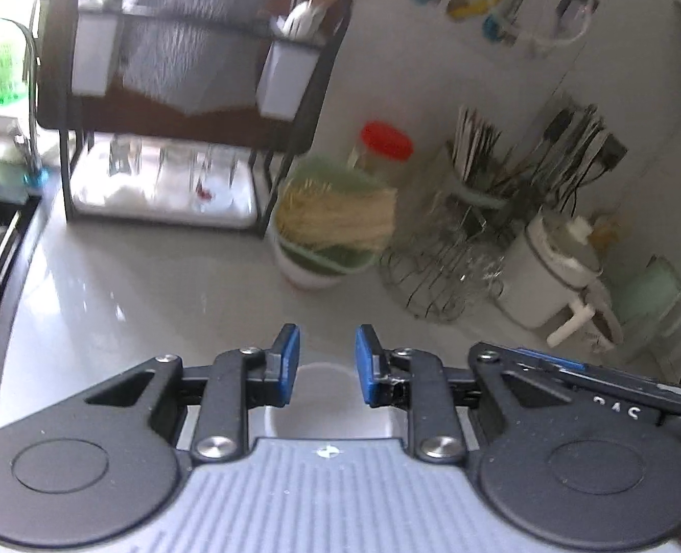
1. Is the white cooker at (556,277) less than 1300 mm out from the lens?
Yes.
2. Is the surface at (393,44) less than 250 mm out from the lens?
No.
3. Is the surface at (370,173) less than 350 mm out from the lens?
No.
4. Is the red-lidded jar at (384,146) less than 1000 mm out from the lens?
Yes.
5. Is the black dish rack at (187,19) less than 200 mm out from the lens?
No.
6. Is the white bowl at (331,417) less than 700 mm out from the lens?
Yes.
